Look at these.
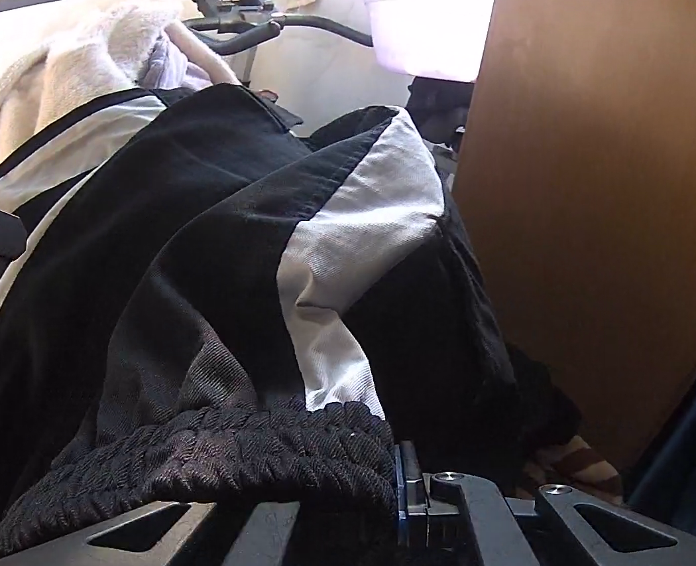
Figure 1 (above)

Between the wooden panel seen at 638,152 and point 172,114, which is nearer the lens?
point 172,114
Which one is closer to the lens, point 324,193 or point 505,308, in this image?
point 324,193
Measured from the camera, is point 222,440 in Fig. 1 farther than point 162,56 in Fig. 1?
No
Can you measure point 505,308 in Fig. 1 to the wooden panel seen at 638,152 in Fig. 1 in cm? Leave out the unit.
20.0
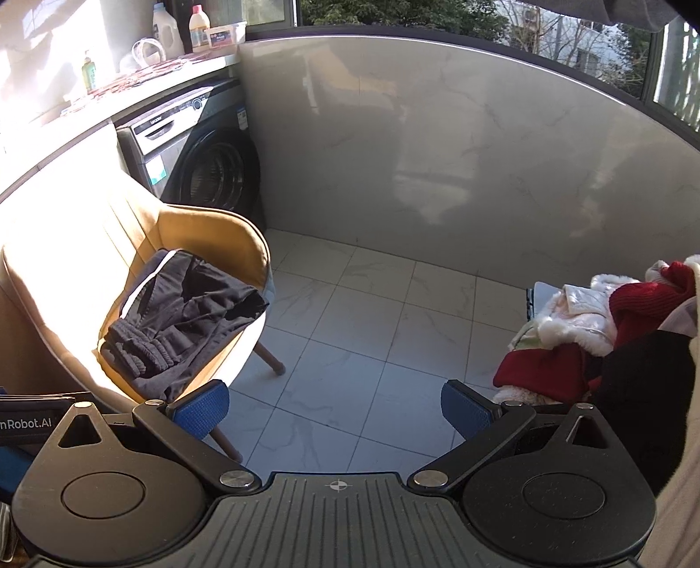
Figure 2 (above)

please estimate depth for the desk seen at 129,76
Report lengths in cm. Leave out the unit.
86.5
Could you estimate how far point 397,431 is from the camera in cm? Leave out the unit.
103.1
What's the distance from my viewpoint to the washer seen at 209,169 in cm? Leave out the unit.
123.1
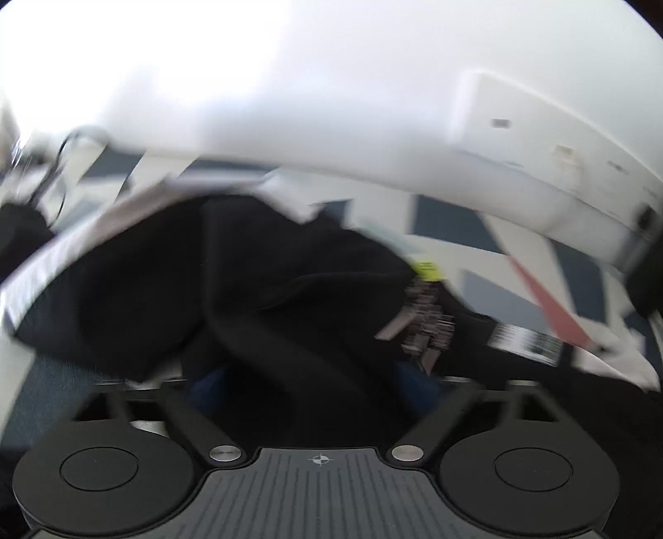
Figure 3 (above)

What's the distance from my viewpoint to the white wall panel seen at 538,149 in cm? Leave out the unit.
27.4
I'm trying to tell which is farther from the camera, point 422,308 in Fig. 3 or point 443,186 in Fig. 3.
point 443,186 in Fig. 3
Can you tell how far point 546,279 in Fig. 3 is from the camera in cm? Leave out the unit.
28.4
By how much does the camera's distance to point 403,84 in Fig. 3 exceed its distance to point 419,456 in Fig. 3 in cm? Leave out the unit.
21.3
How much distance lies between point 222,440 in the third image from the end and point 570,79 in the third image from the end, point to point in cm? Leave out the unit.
36.7
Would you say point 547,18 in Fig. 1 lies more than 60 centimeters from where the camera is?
No
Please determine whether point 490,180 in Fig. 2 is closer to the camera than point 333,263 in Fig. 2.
Yes
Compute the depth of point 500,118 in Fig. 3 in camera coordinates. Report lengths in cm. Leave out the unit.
26.5
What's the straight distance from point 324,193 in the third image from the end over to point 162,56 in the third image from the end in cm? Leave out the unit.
24.6
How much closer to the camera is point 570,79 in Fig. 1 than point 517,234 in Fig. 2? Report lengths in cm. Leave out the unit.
97.9
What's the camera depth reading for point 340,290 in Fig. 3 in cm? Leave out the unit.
15.5
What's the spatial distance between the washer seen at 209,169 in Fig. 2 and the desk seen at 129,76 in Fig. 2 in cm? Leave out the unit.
55.5
